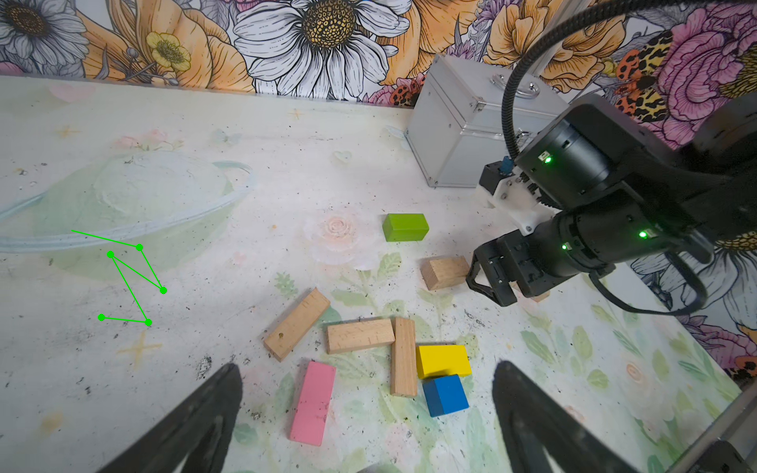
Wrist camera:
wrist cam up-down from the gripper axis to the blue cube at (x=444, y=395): down 7 inches
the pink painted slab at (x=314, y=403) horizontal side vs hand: left
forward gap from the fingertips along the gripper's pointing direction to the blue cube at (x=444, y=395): 4 inches
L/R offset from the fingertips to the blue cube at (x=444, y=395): right 3 inches
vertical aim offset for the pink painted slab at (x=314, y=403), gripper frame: down 6 inches
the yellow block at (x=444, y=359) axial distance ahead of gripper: 6 inches
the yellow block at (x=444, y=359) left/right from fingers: right 3 inches
